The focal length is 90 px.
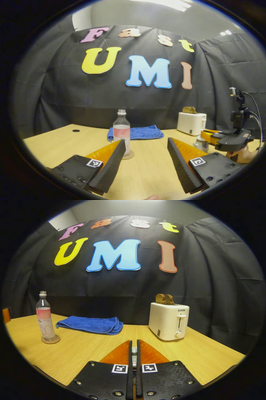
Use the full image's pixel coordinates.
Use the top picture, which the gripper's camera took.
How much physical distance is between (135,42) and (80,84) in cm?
70.2

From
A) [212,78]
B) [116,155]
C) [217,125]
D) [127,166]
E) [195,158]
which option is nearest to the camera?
[195,158]

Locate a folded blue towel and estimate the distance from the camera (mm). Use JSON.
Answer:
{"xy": [139, 132], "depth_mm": 550}

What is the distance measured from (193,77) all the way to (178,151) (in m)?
0.924

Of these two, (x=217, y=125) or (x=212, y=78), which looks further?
(x=212, y=78)

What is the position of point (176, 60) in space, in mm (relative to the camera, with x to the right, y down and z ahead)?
(423, -453, 734)

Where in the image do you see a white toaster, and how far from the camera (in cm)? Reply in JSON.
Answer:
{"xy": [191, 123], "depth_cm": 48.6}

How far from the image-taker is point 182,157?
70 millimetres

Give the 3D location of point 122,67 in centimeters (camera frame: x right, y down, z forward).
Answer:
(-9.4, -31.3, 69.7)

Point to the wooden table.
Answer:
(149, 169)

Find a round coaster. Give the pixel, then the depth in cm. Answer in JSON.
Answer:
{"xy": [129, 155], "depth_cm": 29.5}

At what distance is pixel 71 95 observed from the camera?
651 millimetres

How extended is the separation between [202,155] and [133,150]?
35.5 cm

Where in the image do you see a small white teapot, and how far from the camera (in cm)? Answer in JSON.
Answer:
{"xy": [201, 143], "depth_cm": 22.4}

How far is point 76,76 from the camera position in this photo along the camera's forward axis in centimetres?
66.5

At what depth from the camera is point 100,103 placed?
662 mm

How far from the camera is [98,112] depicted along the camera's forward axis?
0.661 metres

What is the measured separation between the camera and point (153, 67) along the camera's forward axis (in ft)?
2.305

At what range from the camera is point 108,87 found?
67.6 centimetres

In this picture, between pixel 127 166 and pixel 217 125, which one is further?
pixel 217 125

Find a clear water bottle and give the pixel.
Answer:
[121,132]

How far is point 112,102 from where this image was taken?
2.187 ft

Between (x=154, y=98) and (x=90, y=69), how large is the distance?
0.627 m
